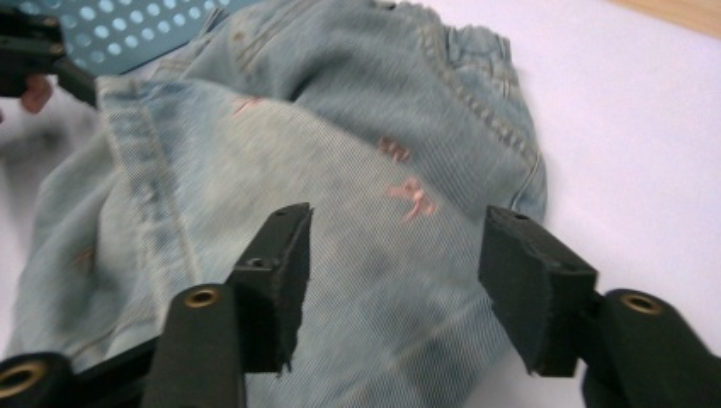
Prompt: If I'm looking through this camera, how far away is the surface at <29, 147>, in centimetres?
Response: 29.2

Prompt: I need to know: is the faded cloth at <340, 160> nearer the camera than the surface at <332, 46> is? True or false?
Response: True.

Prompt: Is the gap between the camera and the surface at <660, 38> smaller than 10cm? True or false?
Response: False.

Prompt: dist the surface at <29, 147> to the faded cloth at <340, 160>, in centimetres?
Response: 28.4

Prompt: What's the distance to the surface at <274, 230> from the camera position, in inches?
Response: 3.4

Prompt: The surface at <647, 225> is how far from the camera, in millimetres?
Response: 184

